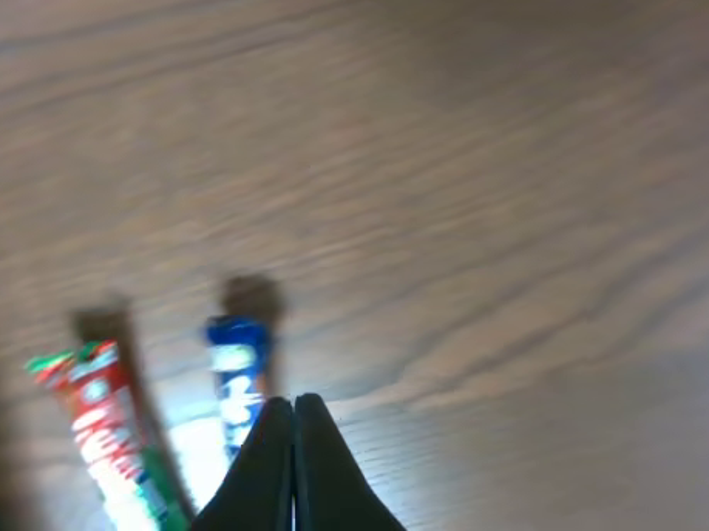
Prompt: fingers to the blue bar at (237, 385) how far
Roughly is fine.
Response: around 14cm

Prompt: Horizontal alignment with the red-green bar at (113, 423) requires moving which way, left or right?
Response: left

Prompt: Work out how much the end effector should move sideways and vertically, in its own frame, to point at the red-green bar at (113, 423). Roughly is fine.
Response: 8cm to the left and 10cm down

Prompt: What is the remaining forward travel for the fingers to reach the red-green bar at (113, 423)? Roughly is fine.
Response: around 11cm

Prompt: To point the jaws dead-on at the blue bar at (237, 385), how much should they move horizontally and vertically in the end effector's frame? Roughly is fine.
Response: 2cm to the left and 8cm down

